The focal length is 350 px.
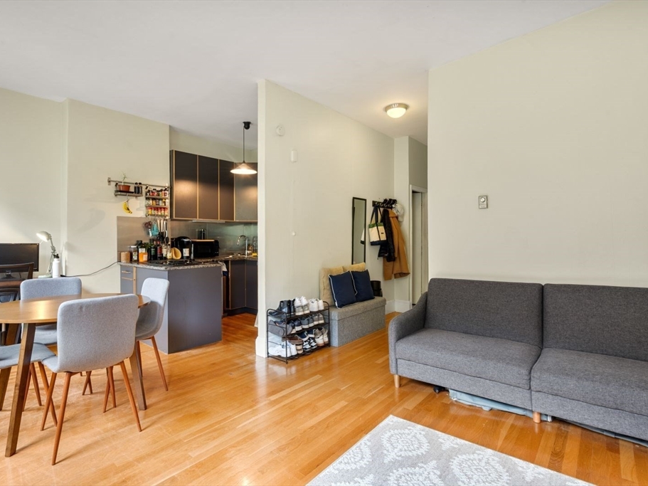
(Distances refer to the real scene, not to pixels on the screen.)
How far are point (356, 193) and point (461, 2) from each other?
267cm

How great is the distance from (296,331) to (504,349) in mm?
1917

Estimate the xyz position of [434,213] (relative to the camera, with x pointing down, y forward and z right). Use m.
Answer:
(-0.29, 3.48, 1.10)

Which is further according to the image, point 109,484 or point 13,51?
point 13,51

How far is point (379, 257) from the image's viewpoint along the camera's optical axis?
17.9 ft

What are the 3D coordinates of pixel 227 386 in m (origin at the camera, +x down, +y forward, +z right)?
(1.19, 2.86, -0.80)

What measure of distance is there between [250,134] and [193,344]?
11.2 ft

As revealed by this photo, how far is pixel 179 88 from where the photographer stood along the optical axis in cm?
385

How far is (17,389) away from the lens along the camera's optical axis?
1.97 m

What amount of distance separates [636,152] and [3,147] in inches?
236

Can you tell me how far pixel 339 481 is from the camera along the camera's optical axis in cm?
176

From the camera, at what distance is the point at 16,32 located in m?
2.75

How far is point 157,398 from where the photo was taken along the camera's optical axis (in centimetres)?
263

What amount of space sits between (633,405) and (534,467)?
0.64 meters

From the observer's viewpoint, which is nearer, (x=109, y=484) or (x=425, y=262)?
(x=109, y=484)

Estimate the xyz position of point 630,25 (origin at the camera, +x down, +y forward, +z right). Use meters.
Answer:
(-1.56, 2.55, 2.20)

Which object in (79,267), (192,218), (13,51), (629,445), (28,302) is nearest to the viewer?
(629,445)

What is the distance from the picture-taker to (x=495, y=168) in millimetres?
3131

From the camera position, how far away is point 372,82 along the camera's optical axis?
12.4 feet

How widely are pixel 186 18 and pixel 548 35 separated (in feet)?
9.41

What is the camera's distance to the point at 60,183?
423cm

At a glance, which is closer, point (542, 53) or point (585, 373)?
point (585, 373)

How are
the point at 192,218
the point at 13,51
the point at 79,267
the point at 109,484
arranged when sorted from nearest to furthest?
the point at 109,484
the point at 13,51
the point at 79,267
the point at 192,218
